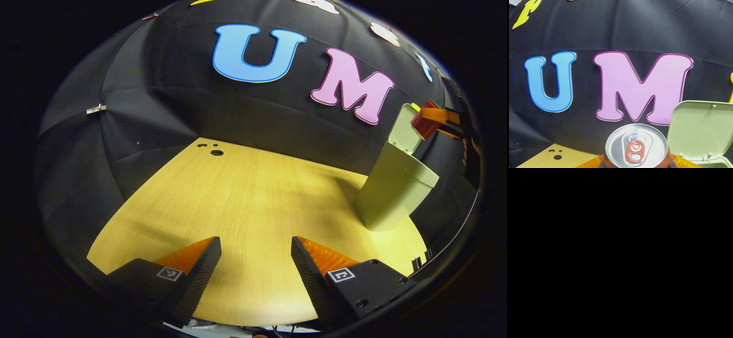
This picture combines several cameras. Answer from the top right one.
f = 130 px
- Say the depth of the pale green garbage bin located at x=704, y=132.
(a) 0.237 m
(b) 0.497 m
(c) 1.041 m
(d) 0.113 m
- a
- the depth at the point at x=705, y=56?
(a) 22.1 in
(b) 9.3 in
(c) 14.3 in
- c
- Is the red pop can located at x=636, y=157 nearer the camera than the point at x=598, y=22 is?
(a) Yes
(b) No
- a
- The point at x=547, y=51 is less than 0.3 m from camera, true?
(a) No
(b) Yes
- a
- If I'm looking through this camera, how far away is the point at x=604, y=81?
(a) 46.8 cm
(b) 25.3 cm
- a
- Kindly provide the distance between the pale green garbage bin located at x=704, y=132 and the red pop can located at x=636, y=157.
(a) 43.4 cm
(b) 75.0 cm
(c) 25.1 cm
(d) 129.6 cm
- c
